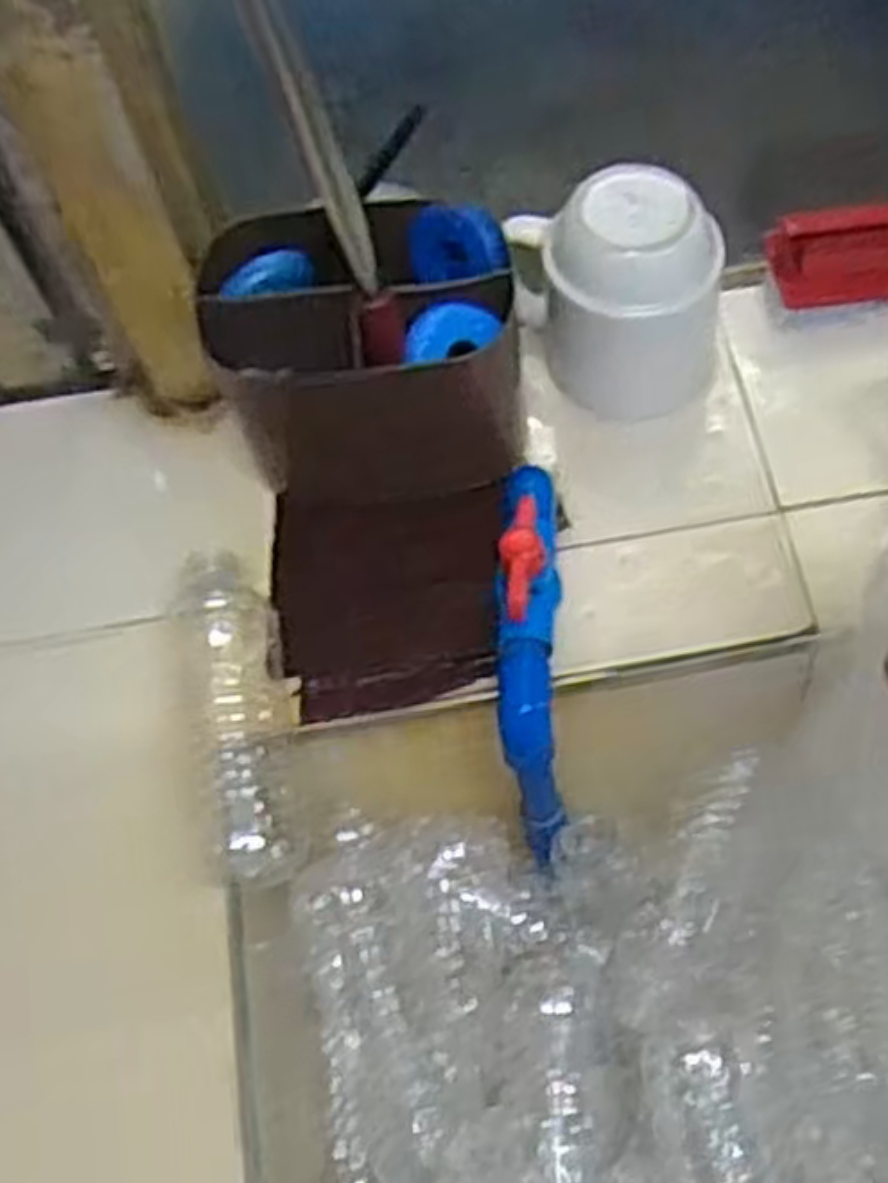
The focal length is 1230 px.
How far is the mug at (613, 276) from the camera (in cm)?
66.0
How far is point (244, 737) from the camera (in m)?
0.574
